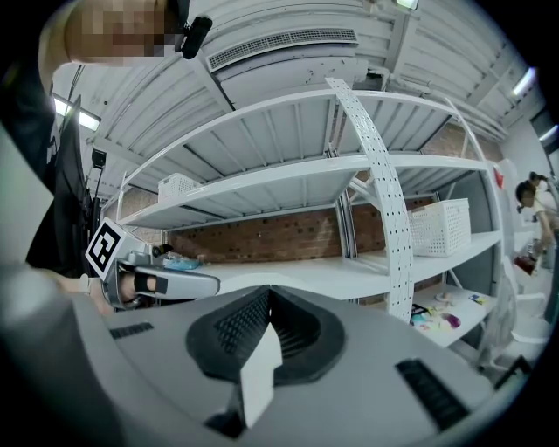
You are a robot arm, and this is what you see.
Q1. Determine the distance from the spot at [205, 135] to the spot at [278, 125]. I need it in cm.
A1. 43.9 centimeters

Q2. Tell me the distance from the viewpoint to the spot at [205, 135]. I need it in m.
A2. 0.657 meters

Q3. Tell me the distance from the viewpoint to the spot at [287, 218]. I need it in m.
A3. 1.088 meters

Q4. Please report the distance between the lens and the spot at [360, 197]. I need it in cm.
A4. 85.9 centimeters

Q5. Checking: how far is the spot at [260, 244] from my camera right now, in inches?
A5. 43.8 inches

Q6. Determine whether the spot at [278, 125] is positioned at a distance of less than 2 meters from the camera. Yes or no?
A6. yes

